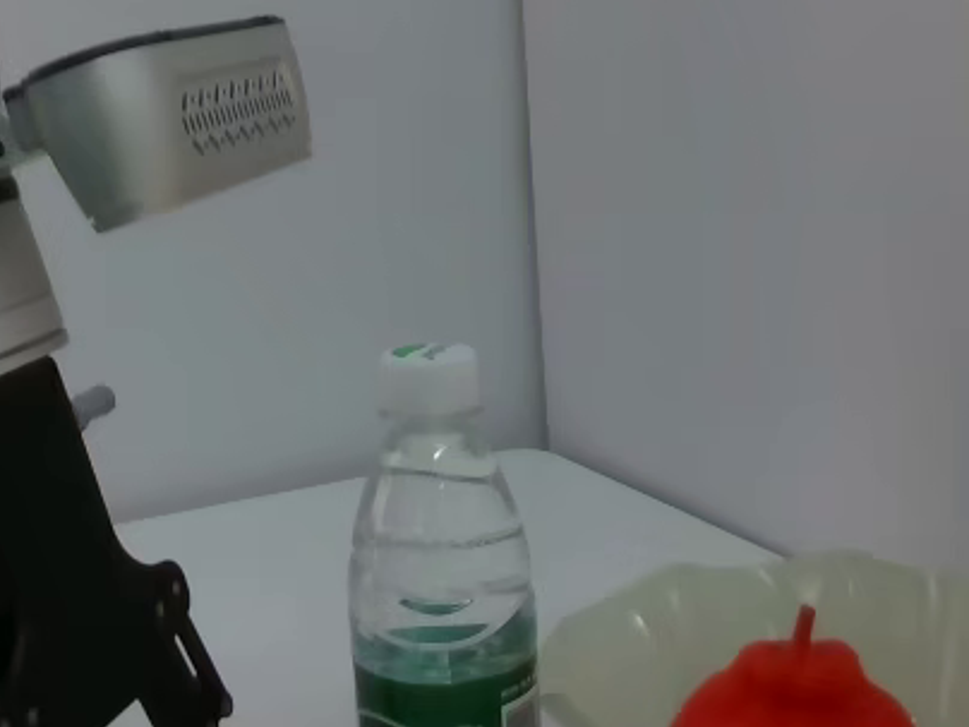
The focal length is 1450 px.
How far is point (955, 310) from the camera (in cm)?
63.4
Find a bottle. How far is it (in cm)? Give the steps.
Position in the image: (440, 584)
Opposite edges: (351, 553), (526, 546)
Size in pixels = √((526 - 351)² + (553 - 546)²) = 175 px
Real size ≈ 5.6 cm
Distance = focal length × real size / size in pixels = 1450 × 5.6 / 175 = 46.4 cm
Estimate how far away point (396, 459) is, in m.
0.459
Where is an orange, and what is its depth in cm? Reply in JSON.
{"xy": [799, 706], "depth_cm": 45.8}
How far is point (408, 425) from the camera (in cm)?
45.3
